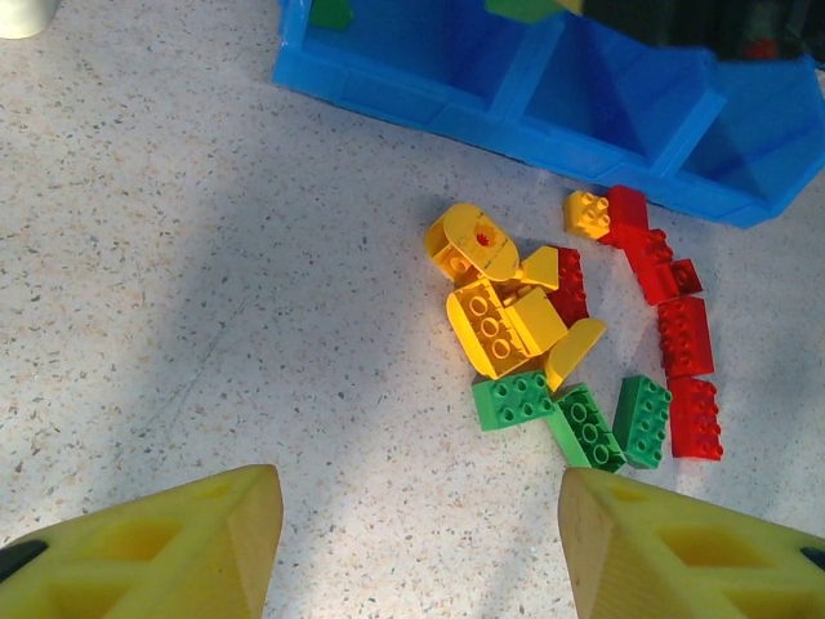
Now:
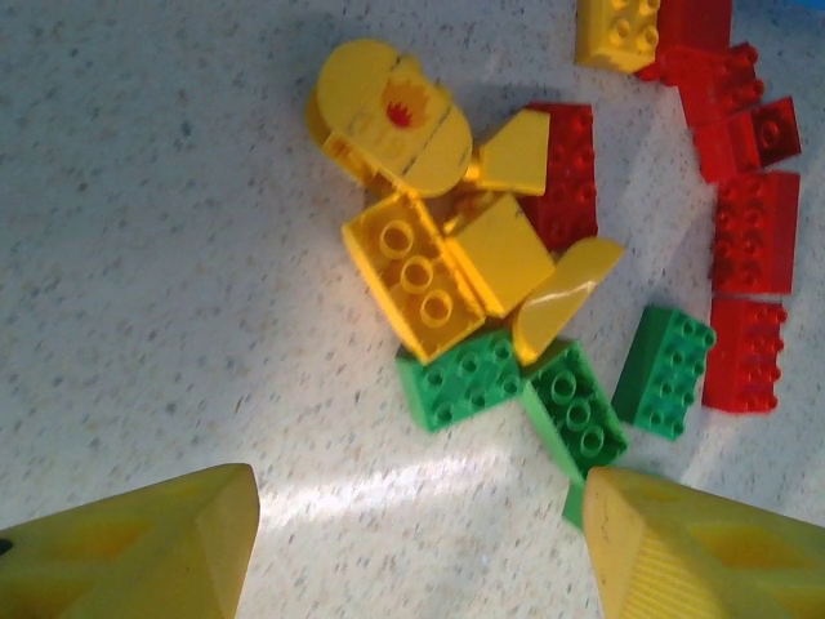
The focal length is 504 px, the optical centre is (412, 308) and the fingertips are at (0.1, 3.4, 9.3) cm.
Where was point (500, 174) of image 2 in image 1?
[534, 276]
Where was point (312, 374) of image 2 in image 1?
[423, 388]
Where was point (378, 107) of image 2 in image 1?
[472, 234]
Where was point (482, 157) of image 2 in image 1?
[524, 267]
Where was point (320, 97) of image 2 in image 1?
[444, 226]
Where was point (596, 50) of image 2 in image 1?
[576, 224]
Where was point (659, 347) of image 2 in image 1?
[636, 399]
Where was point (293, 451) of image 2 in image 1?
[409, 438]
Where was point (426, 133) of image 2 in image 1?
[495, 250]
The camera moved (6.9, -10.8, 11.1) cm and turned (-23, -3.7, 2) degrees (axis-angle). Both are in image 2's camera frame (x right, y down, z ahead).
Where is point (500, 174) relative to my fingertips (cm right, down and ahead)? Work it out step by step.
Match in image 1: (534, 276)
Lens distortion: small
With the camera's turn undone = (534, 276) rotated by (23, 3.7, -2) degrees = (581, 46)
Parallax in y = 46 − 174 = -128 px
Pixels from centre = 46 − 308 = -262 px
Depth = (focal length × move down − pixels from centre × move ahead) ÷ parallax = (504 × (-10.8) − (-262) × 11.1) ÷ (-128) = (-5443.2 − (-2908.2)) ÷ (-128) = -2535 ÷ (-128) = 19.8 cm
Right of the camera = (x − centre x) × depth ÷ focal length = (500 − 412) × 19.8 ÷ 504 = 3.5 cm
Down from the camera = (y − centre y) × depth ÷ focal length = (174 − 308) × 19.8 ÷ 504 = -5.3 cm
From the fingertips = (right, down, depth) − fingertips = (3.5, -5.3, 19.8) − (0.1, 3.4, 9.3) = (3.4, -8.7, 10.5) cm
Between the fingers? no
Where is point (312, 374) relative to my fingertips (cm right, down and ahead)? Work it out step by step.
Match in image 1: (423, 388)
Lens distortion: small
With the camera's turn undone = (423, 388) rotated by (23, 3.7, -2) degrees = (456, 181)
Parallax in y = 181 − 374 = -193 px
Pixels from centre = 181 − 308 = -127 px
Depth = (focal length × move down − pixels from centre × move ahead) ÷ parallax = (504 × (-10.8) − (-127) × 11.1) ÷ (-193) = (-5443.2 − (-1409.7)) ÷ (-193) = -4033.5 ÷ (-193) = 20.9 cm
Right of the camera = (x − centre x) × depth ÷ focal length = (312 − 412) × 20.9 ÷ 504 = -4.1 cm
Down from the camera = (y − centre y) × depth ÷ focal length = (374 − 308) × 20.9 ÷ 504 = 2.7 cm
From the fingertips = (right, down, depth) − fingertips = (-4.1, 2.7, 20.9) − (0.1, 3.4, 9.3) = (-4.2, -0.7, 11.6) cm
Between the fingers? no
